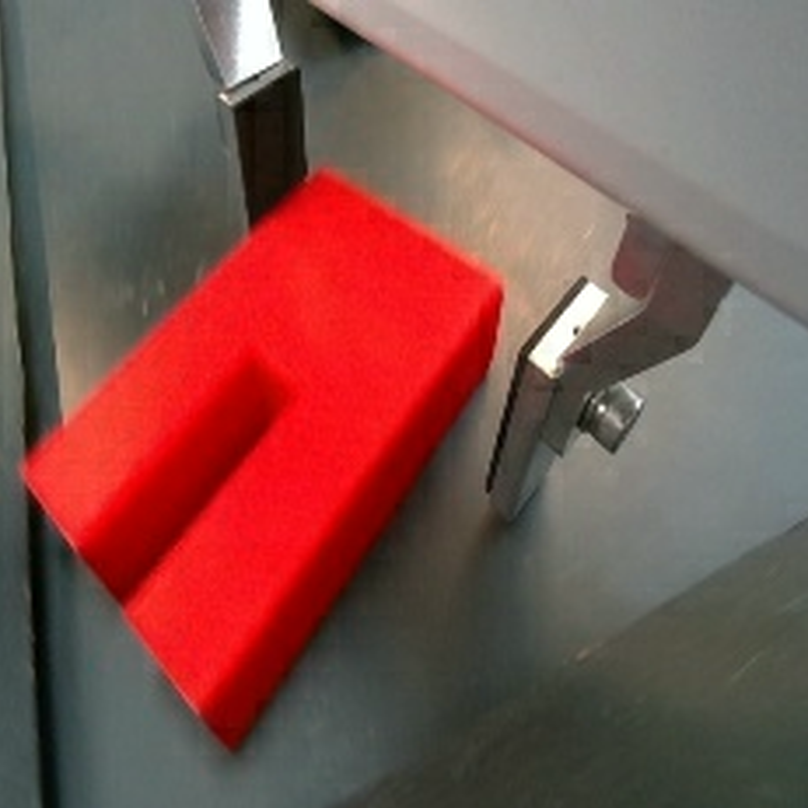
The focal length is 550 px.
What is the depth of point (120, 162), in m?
0.209
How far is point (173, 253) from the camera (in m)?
0.184
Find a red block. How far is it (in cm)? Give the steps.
Location: (229, 480)
Endpoints: (130, 357), (383, 526)
Apparent size = sqrt((383 - 130)^2 + (526 - 357)^2) = 304 px
True size ≈ 7.3 cm
Distance = focal length * true size / apparent size = 550 * 7.3 / 304 = 13.2 cm
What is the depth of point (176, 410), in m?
0.131
